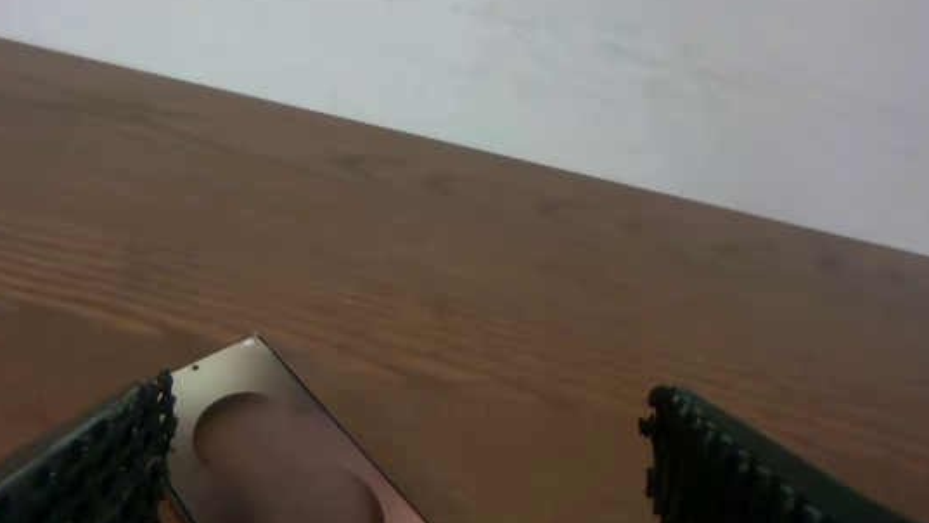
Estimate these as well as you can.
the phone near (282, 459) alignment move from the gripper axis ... 6.3 centimetres left and 13.4 centimetres down
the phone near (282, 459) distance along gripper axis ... 10.6 centimetres
